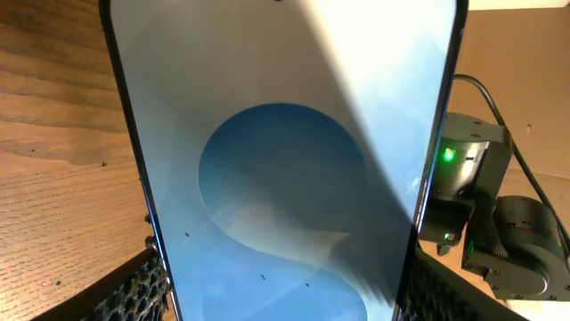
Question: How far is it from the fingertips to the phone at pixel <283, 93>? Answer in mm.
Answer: 57 mm from the fingertips.

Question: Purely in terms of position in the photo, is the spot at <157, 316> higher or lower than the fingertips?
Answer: In the photo, the spot at <157, 316> appears lower than the fingertips.

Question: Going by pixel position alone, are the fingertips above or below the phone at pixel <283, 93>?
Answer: In the 2D image, the fingertips are below the phone at pixel <283, 93>.

